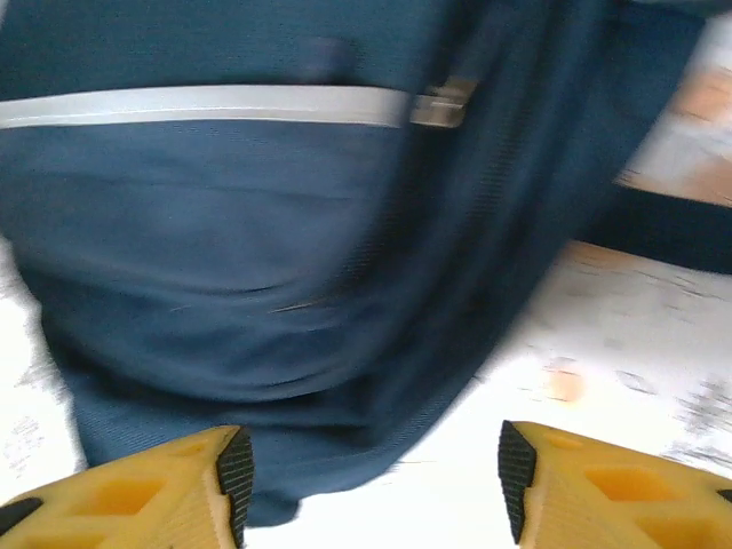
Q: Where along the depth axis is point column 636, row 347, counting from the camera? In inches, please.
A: 6.3 in
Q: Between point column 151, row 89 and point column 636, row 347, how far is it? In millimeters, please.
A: 187 mm
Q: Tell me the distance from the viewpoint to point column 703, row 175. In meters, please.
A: 0.157 m
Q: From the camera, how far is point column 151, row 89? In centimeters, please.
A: 14.1 cm
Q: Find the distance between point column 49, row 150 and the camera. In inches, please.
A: 6.3 in
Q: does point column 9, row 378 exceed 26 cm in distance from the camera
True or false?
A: True
